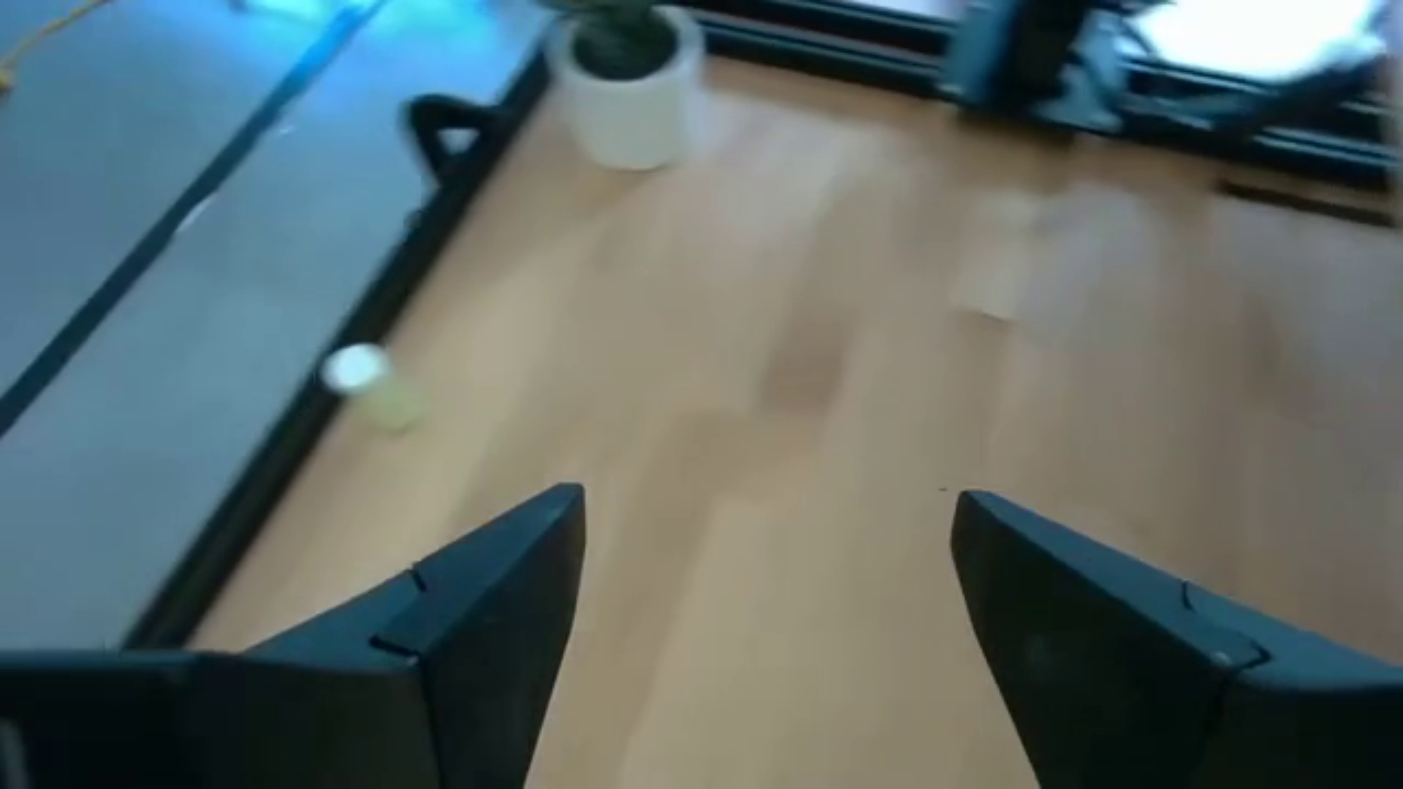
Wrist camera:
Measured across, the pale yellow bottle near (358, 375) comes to 30 mm.
